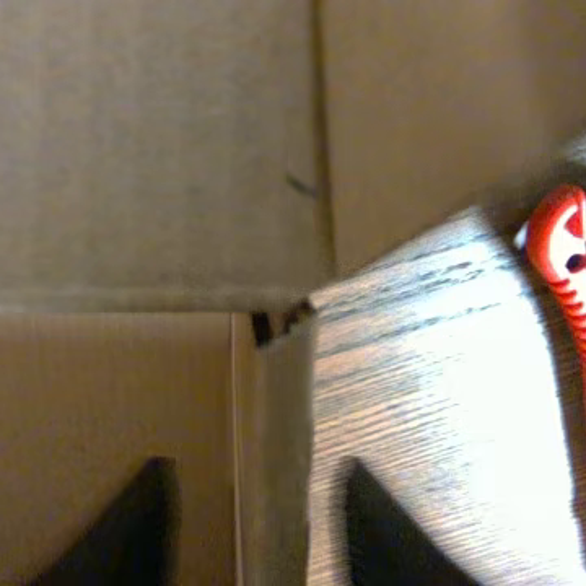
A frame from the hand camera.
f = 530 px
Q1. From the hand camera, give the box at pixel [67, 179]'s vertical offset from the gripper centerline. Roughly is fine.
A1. Target offset 0.04 meters up.

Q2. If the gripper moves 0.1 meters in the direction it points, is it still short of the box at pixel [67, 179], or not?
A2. No

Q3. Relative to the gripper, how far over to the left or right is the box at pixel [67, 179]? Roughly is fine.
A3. Close to 0.05 meters to the left.

